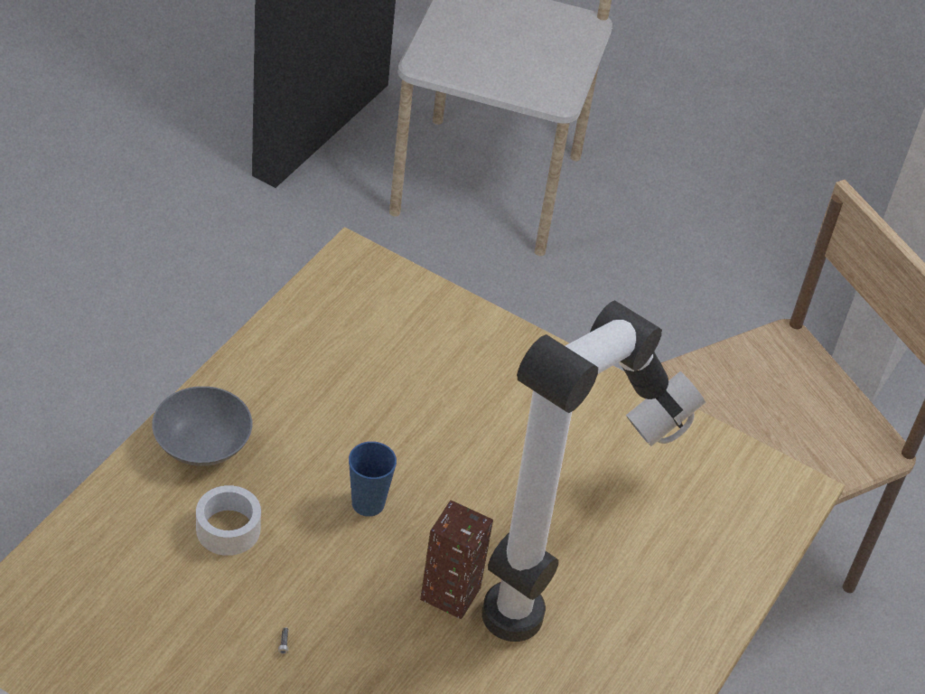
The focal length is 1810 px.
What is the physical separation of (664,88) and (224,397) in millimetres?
2350

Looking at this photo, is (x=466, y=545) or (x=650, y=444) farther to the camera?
(x=650, y=444)

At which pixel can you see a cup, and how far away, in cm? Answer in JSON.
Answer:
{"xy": [370, 476], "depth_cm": 292.9}

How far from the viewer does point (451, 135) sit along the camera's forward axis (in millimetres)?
4778

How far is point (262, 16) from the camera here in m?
4.209

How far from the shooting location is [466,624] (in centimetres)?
279.8

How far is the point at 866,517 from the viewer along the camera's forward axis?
13.273 ft

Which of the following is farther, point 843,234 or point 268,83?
point 268,83

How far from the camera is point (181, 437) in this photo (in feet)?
9.793

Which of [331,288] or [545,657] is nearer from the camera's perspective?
[545,657]

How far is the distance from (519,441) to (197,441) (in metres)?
0.539

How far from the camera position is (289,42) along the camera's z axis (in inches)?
168.19

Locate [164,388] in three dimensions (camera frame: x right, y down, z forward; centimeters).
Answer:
(-67.3, 9.3, 409.6)

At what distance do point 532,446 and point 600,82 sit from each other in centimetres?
268.6

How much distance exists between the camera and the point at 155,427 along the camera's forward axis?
2.946 m

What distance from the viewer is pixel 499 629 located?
2767 mm

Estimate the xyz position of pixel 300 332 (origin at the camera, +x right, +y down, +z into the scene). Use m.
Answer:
(-0.284, -0.026, 3.176)

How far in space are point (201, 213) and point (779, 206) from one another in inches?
58.64
